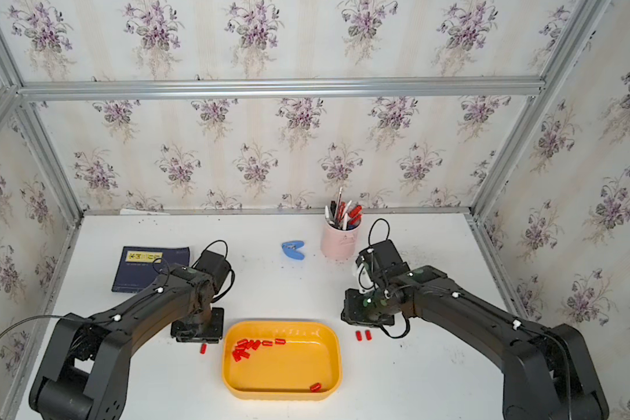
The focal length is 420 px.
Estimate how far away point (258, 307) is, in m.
1.078
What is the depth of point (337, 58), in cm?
94.6
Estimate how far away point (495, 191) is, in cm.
119.4
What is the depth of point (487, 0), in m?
0.858
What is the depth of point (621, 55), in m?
0.786
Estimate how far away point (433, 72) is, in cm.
97.1
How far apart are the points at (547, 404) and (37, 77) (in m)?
1.100
